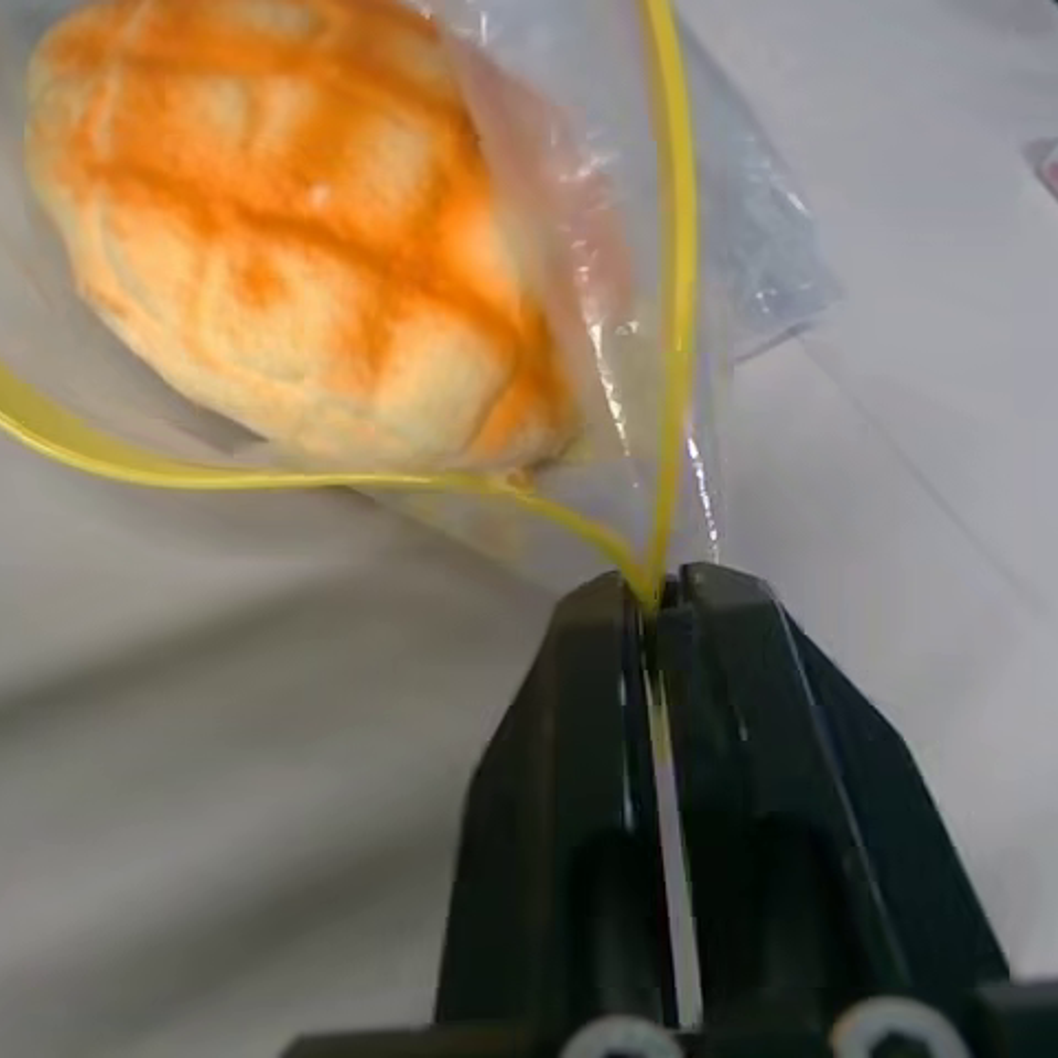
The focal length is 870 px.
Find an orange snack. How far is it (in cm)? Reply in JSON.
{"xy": [261, 175], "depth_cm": 11.2}
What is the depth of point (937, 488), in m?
0.207
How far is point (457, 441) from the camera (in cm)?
12.0
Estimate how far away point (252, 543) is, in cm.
13.0
